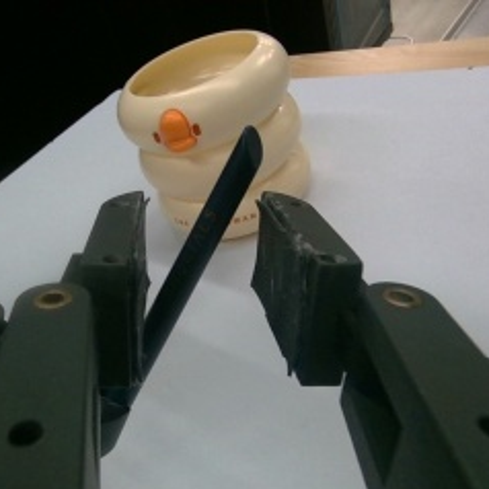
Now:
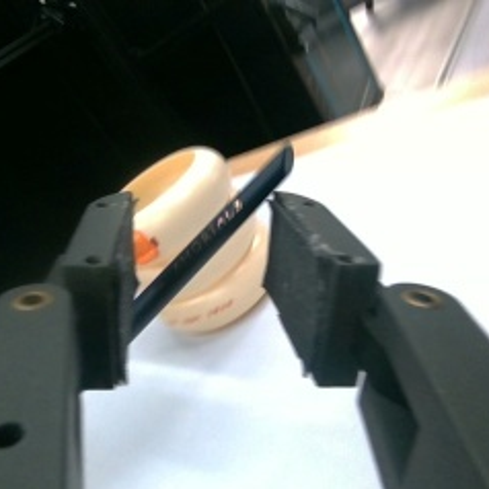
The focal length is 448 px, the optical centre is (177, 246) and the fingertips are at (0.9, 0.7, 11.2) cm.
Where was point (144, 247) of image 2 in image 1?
[182, 133]
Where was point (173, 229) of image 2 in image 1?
[219, 119]
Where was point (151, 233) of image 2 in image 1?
[191, 119]
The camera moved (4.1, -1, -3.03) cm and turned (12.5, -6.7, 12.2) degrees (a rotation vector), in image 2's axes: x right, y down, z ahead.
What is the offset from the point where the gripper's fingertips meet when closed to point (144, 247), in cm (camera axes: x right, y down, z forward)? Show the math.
Same point in image 1: (182, 133)
Lens distortion: small
With the camera's turn undone = (182, 133) rotated by (-12.5, 6.7, -12.2) degrees = (220, 228)
Shift in x = 220 - 144 = 76 px
Pixels from centre = 220 - 177 = 43 px
Depth = (focal length * move right - pixels from centre * move ahead) / shift = (448 * 4.1 - 43 * (-3.03)) / 76 = (1836.8 - (-130.29)) / 76 = 1967.09 / 76 = 25.9 cm
Right of the camera = (x - centre x) * depth / focal length = (144 - 177) * 25.9 / 448 = -1.9 cm
Down from the camera = (y - centre y) * depth / focal length = (247 - 246) * 25.9 / 448 = 0.1 cm
Offset = (right, down, depth) - fingertips = (-1.9, 0.1, 25.9) - (0.9, 0.7, 11.2) = (-2.8, -0.6, 14.7) cm
Is that point where the fingertips would close? no
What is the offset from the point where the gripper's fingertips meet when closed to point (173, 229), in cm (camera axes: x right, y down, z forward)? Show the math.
Same point in image 1: (219, 119)
Lens distortion: small
With the camera's turn undone = (219, 119) rotated by (-12.5, 6.7, -12.2) degrees = (253, 207)
Shift in x = 253 - 173 = 80 px
Pixels from centre = 253 - 177 = 76 px
Depth = (focal length * move right - pixels from centre * move ahead) / shift = (448 * 4.1 - 76 * (-3.03)) / 80 = (1836.8 - (-230.28)) / 80 = 2067.08 / 80 = 25.8 cm
Right of the camera = (x - centre x) * depth / focal length = (173 - 177) * 25.8 / 448 = -0.2 cm
Down from the camera = (y - centre y) * depth / focal length = (229 - 246) * 25.8 / 448 = -1.0 cm
Offset = (right, down, depth) - fingertips = (-0.2, -1.0, 25.8) - (0.9, 0.7, 11.2) = (-1.1, -1.7, 14.6) cm
Is that point where the fingertips would close? no
